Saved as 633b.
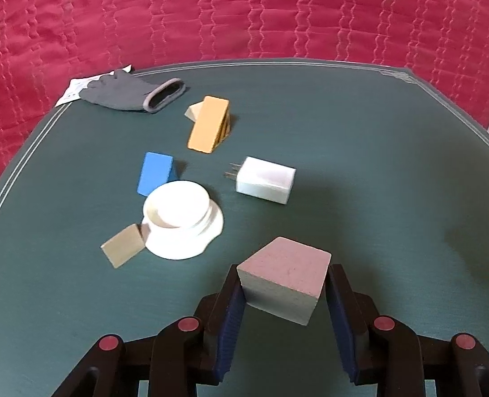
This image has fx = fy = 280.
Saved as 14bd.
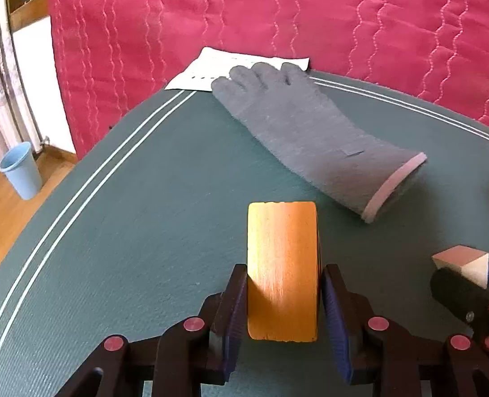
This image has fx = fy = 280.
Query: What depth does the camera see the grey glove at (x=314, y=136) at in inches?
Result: About 7.6 inches
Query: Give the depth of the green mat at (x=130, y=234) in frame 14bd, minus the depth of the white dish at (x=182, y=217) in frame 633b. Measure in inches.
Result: -1.2 inches
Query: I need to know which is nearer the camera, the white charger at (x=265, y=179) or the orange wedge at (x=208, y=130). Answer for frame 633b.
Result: The white charger
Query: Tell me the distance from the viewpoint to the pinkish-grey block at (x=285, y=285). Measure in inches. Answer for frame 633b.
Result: About 3.7 inches
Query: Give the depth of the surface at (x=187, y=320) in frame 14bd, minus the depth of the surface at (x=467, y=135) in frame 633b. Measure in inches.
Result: -9.6 inches
